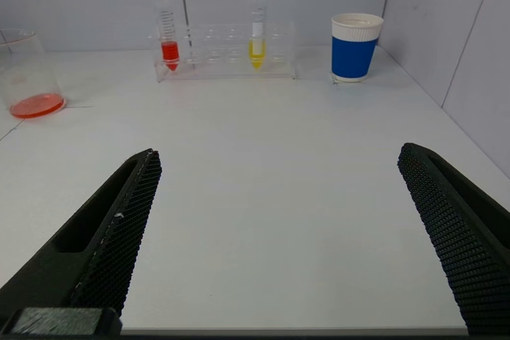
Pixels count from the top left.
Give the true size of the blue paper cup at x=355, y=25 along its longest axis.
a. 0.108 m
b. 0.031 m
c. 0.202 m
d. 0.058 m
a. 0.108 m

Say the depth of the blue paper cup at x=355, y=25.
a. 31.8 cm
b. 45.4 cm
b. 45.4 cm

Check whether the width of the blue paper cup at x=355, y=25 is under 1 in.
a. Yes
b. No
b. No

